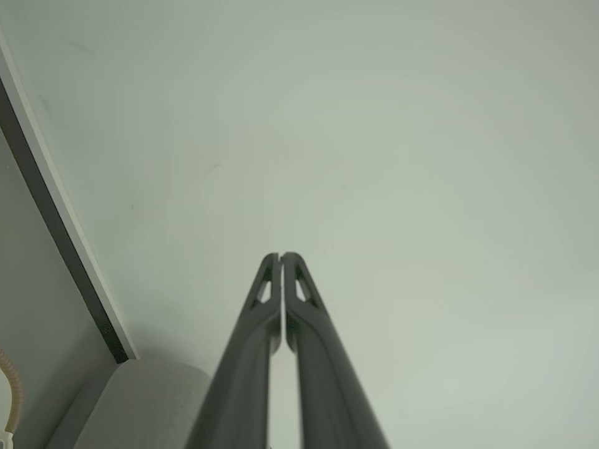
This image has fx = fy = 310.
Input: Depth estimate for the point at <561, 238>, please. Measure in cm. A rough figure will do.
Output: 64 cm.
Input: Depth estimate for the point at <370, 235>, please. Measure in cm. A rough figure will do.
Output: 64 cm.
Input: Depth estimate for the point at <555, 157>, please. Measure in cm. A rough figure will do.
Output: 57 cm.
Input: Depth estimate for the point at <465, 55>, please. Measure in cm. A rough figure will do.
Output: 49 cm.
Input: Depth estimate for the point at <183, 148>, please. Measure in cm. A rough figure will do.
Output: 54 cm.
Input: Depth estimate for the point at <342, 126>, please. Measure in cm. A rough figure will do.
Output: 53 cm.
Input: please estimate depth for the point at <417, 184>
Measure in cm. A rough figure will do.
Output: 59 cm.
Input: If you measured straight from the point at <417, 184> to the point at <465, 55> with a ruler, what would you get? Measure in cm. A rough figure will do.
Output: 21 cm.
